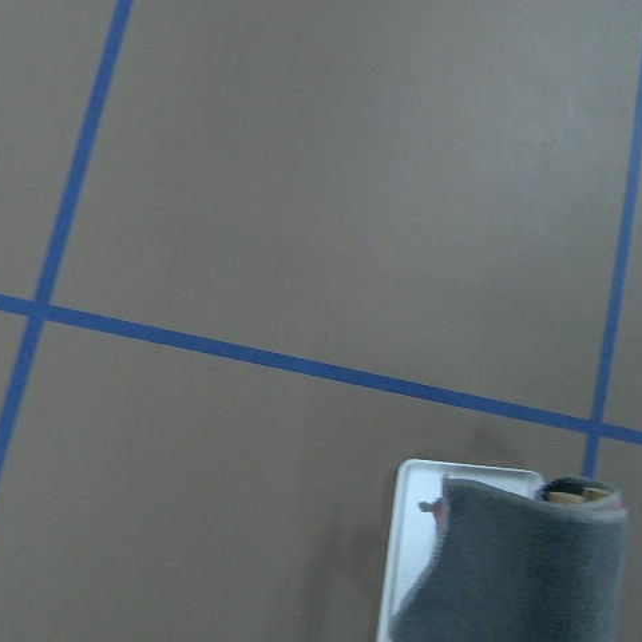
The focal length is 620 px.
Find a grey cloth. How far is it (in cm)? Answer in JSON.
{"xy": [524, 569], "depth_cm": 30.7}
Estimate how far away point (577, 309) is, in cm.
45.9
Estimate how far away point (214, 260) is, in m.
0.41
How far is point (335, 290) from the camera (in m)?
0.42
